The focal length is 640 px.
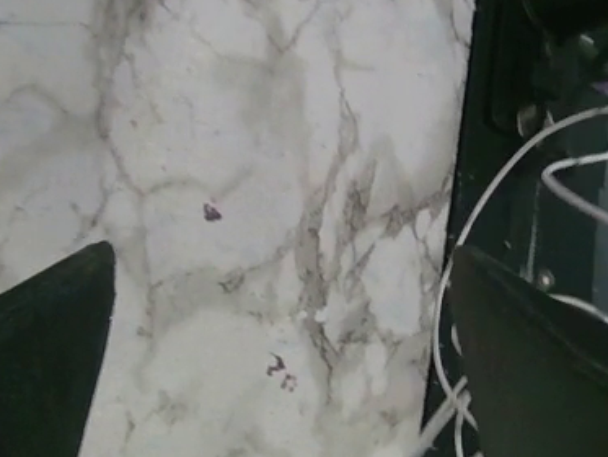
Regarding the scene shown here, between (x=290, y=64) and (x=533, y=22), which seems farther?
(x=533, y=22)

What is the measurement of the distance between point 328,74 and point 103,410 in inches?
7.58

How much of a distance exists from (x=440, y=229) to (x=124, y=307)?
0.180 m

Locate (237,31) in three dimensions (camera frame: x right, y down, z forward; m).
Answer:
(-0.033, -0.096, 0.305)

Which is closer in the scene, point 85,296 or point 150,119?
point 85,296

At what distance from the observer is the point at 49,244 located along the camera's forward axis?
0.863 feet

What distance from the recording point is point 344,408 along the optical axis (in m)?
0.331

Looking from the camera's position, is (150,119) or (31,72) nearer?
(31,72)

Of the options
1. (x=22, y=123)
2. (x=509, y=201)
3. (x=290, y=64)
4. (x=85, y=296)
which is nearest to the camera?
(x=85, y=296)

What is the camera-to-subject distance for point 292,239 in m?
0.318

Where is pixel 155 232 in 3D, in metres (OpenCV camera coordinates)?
(-0.066, 0.001, 0.284)

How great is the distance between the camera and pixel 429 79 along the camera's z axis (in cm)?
36.3

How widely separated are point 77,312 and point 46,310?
0.050ft

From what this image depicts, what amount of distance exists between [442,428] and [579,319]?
27.9 centimetres

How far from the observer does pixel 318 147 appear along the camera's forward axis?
0.326 m

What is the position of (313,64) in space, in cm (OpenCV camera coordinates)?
(0.5, -8.5, 32.6)

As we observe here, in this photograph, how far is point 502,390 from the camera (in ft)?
0.368

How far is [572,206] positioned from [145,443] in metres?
0.298

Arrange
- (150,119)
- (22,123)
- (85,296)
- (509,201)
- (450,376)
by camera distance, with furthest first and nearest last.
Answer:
(509,201), (450,376), (150,119), (22,123), (85,296)

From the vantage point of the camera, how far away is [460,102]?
37.4cm

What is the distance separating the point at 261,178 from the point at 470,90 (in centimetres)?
14.9

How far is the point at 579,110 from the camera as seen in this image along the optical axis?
0.420 metres

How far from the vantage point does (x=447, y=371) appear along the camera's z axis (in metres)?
0.363
